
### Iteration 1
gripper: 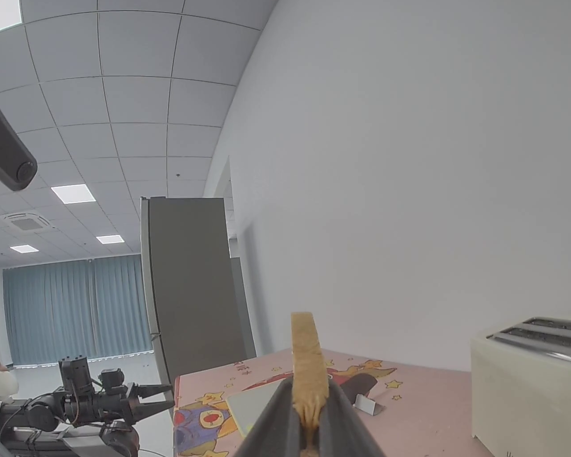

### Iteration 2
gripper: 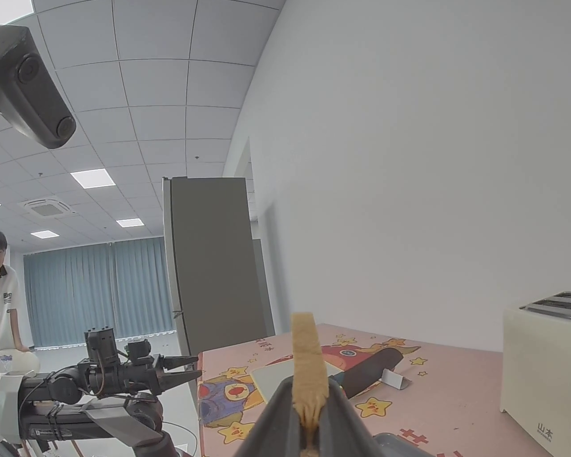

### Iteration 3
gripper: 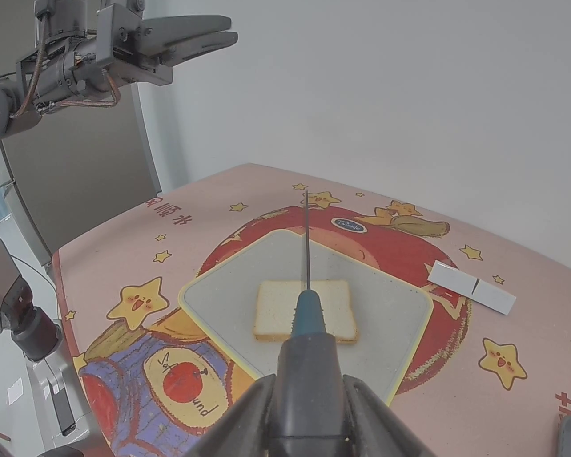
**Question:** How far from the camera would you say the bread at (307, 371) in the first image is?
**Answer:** Estimated at 7.7 centimeters.

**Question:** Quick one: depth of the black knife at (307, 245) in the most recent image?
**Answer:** Somewhere near 33.4 centimeters.


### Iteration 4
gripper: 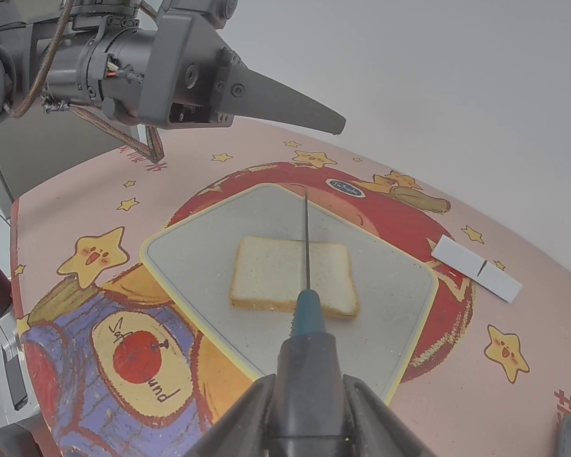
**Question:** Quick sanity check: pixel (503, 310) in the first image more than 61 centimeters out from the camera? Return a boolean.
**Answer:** false

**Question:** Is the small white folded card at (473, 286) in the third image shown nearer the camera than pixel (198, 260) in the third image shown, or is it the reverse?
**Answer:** The small white folded card at (473, 286) in the third image shown is nearer.

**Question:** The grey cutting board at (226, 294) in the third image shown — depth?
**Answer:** 26.3 centimeters, roughly.

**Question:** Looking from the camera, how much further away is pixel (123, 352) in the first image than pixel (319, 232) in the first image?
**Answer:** by 360.1 centimeters

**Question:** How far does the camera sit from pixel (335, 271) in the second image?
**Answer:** About 93.7 centimeters.

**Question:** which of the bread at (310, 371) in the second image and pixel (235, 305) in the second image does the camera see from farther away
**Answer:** The more distant is pixel (235, 305) in the second image.

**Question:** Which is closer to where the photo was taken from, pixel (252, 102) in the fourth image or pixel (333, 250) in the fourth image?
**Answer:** Pixel (252, 102) in the fourth image is closest.

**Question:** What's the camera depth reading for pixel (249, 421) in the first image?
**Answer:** Somewhere near 38.2 centimeters.

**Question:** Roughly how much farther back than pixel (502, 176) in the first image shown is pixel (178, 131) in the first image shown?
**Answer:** Just about 209.4 centimeters.

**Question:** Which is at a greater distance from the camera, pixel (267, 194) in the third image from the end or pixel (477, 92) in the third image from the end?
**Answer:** Probably pixel (267, 194) in the third image from the end.

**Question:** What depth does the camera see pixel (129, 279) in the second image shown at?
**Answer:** It's 502.0 centimeters away.

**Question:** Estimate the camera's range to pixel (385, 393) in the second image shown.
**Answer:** Depth: 33.3 centimeters.

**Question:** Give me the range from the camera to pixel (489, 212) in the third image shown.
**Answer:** I'd estimate 34.8 centimeters.

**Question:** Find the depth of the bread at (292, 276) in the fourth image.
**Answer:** About 18.8 centimeters from the camera.

